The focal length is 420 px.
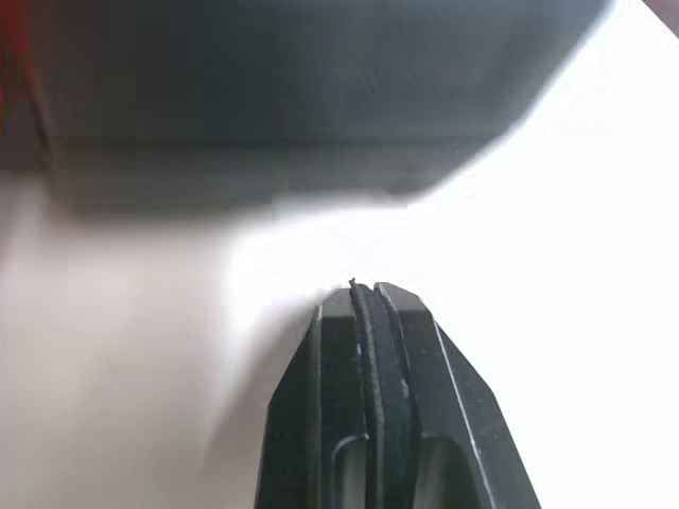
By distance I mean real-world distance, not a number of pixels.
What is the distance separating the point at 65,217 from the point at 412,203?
0.275 ft

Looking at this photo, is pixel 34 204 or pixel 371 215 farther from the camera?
pixel 371 215

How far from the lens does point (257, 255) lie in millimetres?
96

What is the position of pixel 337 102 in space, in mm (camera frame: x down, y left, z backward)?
(-25, 0, -69)

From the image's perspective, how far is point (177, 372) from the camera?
80mm

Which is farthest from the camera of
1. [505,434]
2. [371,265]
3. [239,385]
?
[371,265]

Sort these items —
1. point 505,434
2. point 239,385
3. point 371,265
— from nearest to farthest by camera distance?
point 505,434
point 239,385
point 371,265

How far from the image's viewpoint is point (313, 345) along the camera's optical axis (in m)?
0.070

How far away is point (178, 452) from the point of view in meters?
0.074

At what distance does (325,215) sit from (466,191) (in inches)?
1.85

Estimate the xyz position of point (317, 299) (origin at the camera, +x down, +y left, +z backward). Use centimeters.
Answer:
(1.1, 0.5, -9.7)

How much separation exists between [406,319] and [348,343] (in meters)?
0.012

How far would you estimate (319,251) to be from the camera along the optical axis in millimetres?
103

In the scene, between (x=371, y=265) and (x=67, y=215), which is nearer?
(x=67, y=215)

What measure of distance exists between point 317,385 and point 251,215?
5.0 centimetres

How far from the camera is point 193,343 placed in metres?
0.084

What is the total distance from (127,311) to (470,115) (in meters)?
0.077

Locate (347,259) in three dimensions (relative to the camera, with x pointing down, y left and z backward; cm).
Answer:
(0.1, -0.2, -10.5)

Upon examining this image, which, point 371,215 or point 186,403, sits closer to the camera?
point 186,403

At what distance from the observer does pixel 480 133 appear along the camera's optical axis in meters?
0.084

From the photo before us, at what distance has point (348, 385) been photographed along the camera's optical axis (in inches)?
2.39

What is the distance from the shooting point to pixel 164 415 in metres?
0.077

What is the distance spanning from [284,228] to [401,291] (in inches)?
1.28
